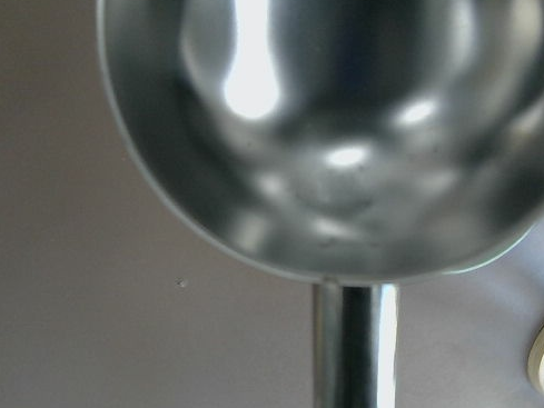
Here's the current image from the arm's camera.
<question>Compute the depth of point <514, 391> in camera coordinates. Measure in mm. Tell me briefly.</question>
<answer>It's about 527 millimetres away.</answer>
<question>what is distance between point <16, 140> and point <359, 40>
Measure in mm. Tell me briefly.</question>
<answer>Roughly 276 millimetres.</answer>
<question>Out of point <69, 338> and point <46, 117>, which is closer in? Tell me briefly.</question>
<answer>Point <46, 117>, I think.</answer>
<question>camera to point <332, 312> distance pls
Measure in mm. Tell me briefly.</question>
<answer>That's 103 millimetres.</answer>
